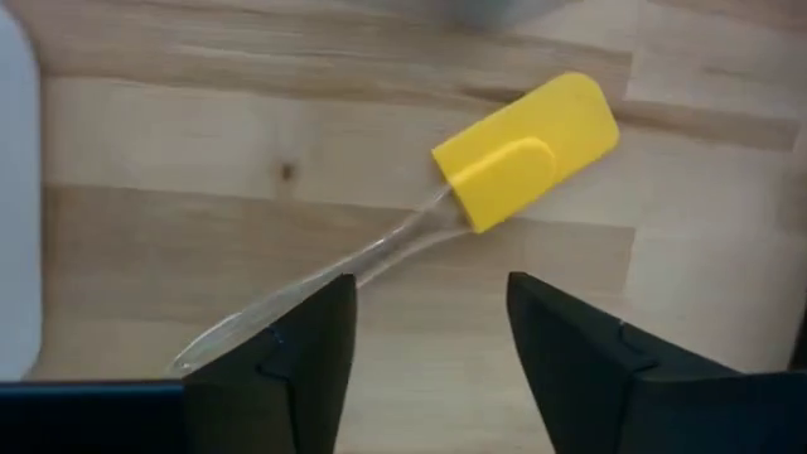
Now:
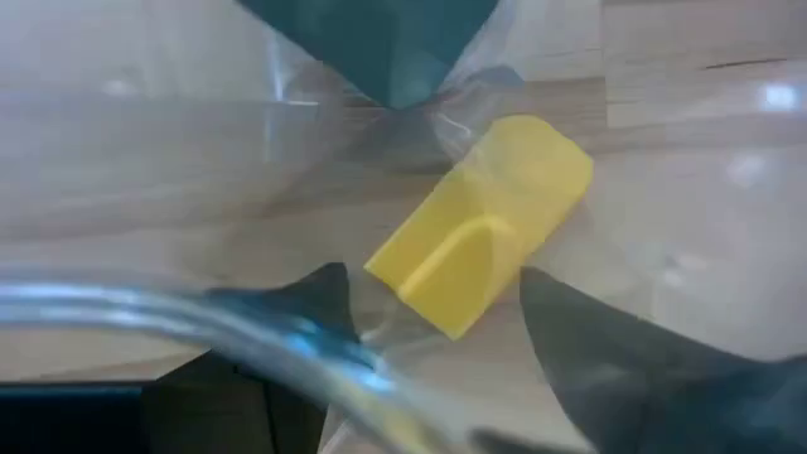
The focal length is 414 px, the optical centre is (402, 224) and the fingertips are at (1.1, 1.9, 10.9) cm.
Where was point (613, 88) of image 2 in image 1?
[636, 68]
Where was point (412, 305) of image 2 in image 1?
[460, 193]
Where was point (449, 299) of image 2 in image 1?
[492, 195]
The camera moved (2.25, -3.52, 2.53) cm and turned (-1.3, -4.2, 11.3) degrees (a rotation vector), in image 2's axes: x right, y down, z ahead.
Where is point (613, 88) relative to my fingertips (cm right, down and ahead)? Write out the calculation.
Match in image 1: (636, 68)
Lens distortion: small
Without the rotation = (636, 68) rotated by (1.3, 4.2, -11.3) degrees = (642, 2)
Parallax in y = 2 - 88 = -86 px
Pixels from centre = 2 - 224 = -222 px
Depth = (focal length · move down - pixels from centre · move ahead) / parallax = (414 · (-3.52) - (-222) · 2.53) / (-86) = (-1457.28 - (-561.66)) / (-86) = -895.62 / (-86) = 10.4 cm
Right of the camera = (x - centre x) · depth / focal length = (613 - 402) · 10.4 / 414 = 5.3 cm
Down from the camera = (y - centre y) · depth / focal length = (88 - 224) · 10.4 / 414 = -3.4 cm
From the fingertips = (right, down, depth) - fingertips = (5.3, -3.4, 10.4) - (1.1, 1.9, 10.9) = (4.2, -5.3, -0.5) cm
Would closing now pinch that exact spot? no
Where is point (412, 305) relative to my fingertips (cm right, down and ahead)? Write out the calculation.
Match in image 1: (460, 193)
Lens distortion: small
Without the rotation = (460, 193) rotated by (1.3, 4.2, -11.3) degrees = (483, 169)
Parallax in y = 169 - 305 = -136 px
Pixels from centre = 169 - 224 = -55 px
Depth = (focal length · move down - pixels from centre · move ahead) / parallax = (414 · (-3.52) - (-55) · 2.53) / (-136) = (-1457.28 - (-139.15)) / (-136) = -1318.13 / (-136) = 9.7 cm
Right of the camera = (x - centre x) · depth / focal length = (412 - 402) · 9.7 / 414 = 0.2 cm
Down from the camera = (y - centre y) · depth / focal length = (305 - 224) · 9.7 / 414 = 1.9 cm
From the fingertips = (right, down, depth) - fingertips = (0.2, 1.9, 9.7) - (1.1, 1.9, 10.9) = (-0.9, 0.0, -1.2) cm
Would closing now pinch that exact spot? yes
